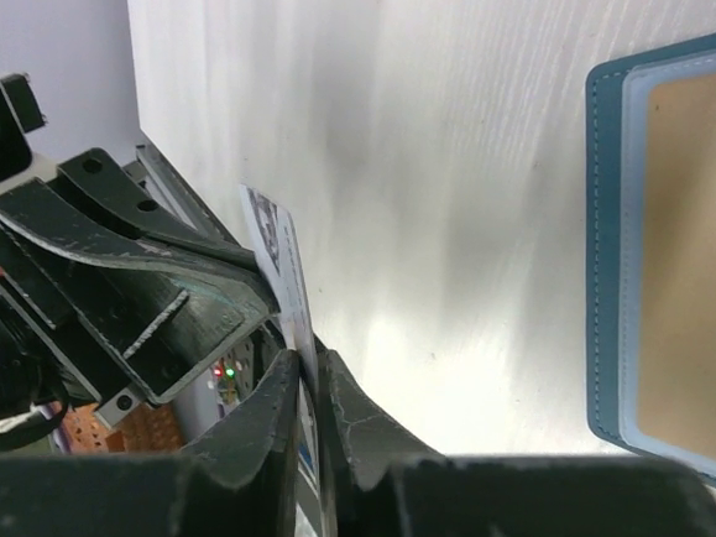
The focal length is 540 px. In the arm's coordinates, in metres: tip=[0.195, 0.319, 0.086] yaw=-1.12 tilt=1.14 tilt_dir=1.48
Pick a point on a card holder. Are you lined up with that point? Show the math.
Card holder: at (715, 114)
Where the gripper would land if it went straight down: (510, 305)
Error right in the image ≈ 0.054 m
Error up in the image ≈ 0.066 m
Image right, in the arm's axes = (cos(yaw), sin(yaw)) = (cos(-1.12), sin(-1.12)) = (0.436, -0.900)
Image up, in the arm's axes = (-sin(yaw), cos(yaw)) = (0.900, 0.436)
Move = error right * image right + error up * image up = 0.054 * (0.436, -0.900) + 0.066 * (0.900, 0.436) = (0.083, -0.020) m
Target = tip + move = (0.195, 0.319) + (0.083, -0.020) = (0.278, 0.299) m
Length of the move = sqrt(0.083^2 + (-0.020)^2) = 0.085 m
Lined up (within 0.02 m)? 0.085 >= 0.02, so no
